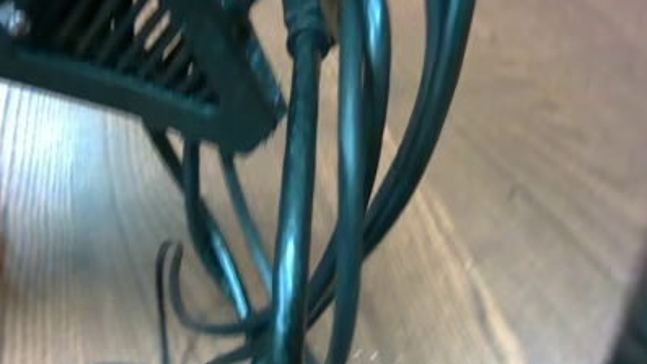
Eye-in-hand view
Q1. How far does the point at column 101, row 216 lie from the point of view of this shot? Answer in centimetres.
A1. Roughly 44.4 centimetres from the viewpoint.

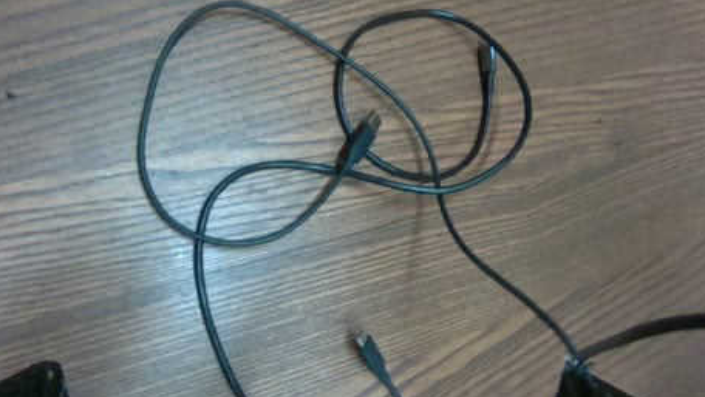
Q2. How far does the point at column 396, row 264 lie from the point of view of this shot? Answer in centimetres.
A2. Roughly 34.3 centimetres from the viewpoint.

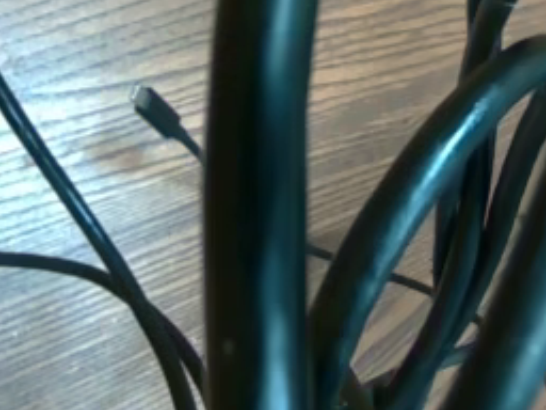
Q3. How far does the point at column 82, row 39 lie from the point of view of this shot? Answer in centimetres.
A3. Roughly 32.7 centimetres from the viewpoint.

